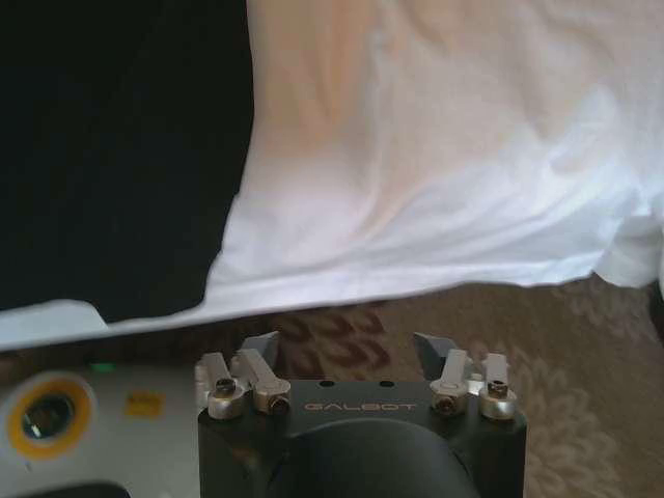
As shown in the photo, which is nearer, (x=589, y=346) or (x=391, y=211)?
(x=391, y=211)

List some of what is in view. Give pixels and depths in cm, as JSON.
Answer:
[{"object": "patterned carpet", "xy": [540, 353], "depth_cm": 89.9}]

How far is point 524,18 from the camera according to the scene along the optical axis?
0.273m

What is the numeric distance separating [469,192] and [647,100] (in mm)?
157

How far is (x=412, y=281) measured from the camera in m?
0.433

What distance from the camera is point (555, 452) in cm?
83.8

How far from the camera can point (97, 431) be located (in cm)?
54.7

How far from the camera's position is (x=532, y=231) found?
0.343 metres

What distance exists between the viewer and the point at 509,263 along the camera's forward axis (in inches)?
16.88

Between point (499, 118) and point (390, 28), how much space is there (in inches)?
3.72

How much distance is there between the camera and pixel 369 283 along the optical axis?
0.412m

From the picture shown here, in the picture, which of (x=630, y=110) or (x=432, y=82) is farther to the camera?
(x=630, y=110)

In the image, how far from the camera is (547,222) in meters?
0.335

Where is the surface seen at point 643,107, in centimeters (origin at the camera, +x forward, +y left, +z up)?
(30.5, -24.0, 11.0)

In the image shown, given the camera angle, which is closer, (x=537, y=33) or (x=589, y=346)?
(x=537, y=33)

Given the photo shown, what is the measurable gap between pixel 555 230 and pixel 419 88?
0.195 m

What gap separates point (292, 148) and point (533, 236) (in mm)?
232

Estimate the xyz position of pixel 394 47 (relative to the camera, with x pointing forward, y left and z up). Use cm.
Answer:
(26.0, -4.3, 13.2)
